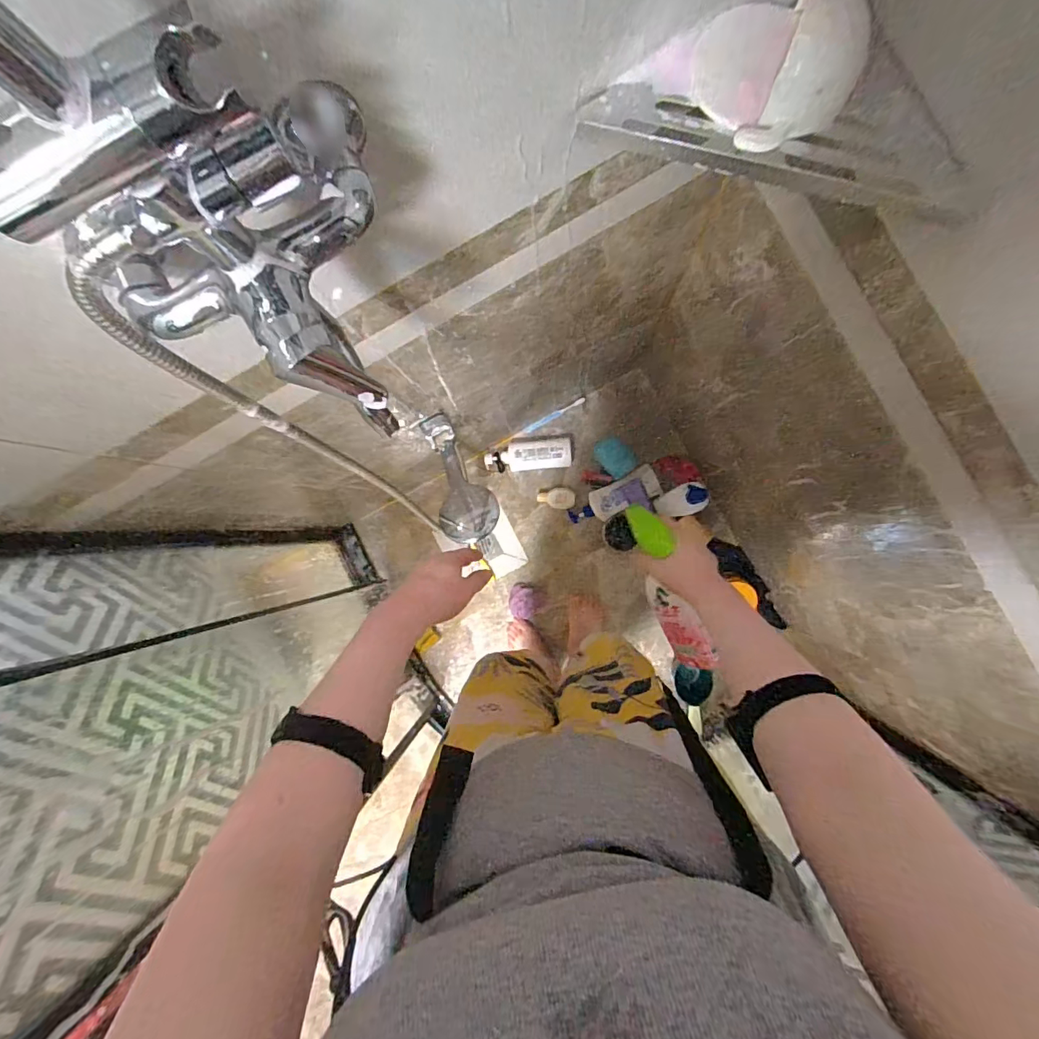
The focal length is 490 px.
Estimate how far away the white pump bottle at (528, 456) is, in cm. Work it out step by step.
Edge pixels: (483, 458), (574, 451)
Actual span: about 25.3 cm
Apparent span = sqrt((574 - 483)^2 + (458 - 451)^2) = 91 px
Depth = focal length * actual span / apparent span = 490 * 25.3 / 91 = 136.2 cm
